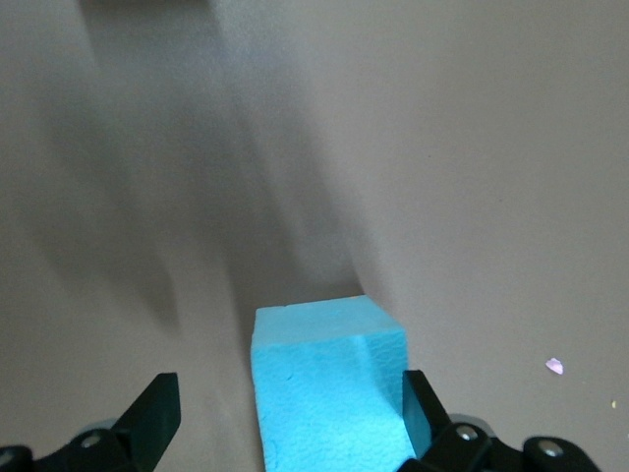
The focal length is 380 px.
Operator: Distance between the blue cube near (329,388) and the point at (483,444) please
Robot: 2.2 in.
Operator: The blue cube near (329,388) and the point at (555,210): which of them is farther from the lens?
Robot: The point at (555,210).
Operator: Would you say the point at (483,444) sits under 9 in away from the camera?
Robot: Yes.
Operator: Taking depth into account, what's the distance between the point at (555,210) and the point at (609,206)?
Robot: 1.3 in.
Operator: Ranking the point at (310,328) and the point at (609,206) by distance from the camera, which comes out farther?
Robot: The point at (609,206).
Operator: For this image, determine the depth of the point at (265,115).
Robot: 7.5 in.
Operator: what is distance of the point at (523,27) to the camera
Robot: 7.9 in.
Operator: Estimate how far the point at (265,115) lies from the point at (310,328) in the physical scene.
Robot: 4.2 in.
